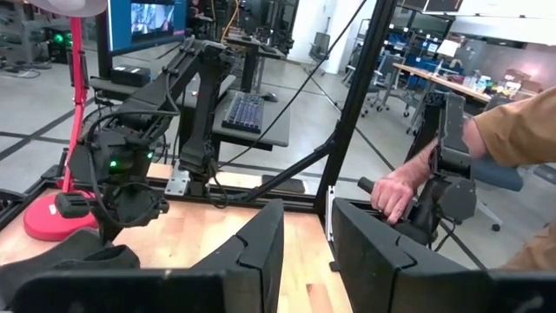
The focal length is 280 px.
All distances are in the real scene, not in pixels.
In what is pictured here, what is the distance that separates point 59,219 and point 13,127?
104.44 inches

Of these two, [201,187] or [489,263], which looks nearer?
[201,187]

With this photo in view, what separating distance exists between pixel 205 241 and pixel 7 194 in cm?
44.3

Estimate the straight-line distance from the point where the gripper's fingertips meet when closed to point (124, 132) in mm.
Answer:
407

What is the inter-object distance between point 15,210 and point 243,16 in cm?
347.7

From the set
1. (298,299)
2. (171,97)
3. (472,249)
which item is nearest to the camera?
(171,97)

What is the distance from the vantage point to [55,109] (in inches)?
113.68

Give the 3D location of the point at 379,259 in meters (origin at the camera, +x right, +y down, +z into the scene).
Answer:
(0.023, 0.023, 0.066)

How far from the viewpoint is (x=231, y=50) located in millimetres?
624

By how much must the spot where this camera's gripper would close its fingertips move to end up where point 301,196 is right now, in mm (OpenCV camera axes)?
(58, 96, 776)

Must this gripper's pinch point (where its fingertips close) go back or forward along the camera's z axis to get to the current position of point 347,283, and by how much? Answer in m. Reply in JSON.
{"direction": "back", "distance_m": 0.021}

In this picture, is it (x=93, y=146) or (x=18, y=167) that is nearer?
(x=93, y=146)

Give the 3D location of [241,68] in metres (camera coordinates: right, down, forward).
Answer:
(-0.488, -1.162, 3.586)

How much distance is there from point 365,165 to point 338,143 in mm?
2654

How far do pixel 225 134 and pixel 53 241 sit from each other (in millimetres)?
623

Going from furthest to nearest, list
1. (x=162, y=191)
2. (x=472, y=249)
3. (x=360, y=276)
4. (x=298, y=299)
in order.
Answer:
(x=472, y=249) → (x=162, y=191) → (x=298, y=299) → (x=360, y=276)

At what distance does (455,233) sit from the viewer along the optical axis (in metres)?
2.475

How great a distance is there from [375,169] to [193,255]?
115.57 inches

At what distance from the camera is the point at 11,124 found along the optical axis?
2453 millimetres

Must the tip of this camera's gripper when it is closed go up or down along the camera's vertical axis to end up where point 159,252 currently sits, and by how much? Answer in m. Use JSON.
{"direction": "down", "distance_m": 0.181}

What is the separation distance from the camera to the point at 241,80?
354.5 centimetres

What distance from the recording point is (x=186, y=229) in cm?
67.6

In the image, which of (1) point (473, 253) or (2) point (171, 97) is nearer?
(2) point (171, 97)

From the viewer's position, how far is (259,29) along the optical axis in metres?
3.564

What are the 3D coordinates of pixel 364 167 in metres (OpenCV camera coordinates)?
(0.968, 0.091, 3.232)

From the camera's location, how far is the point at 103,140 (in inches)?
15.53

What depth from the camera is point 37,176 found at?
76.94 inches
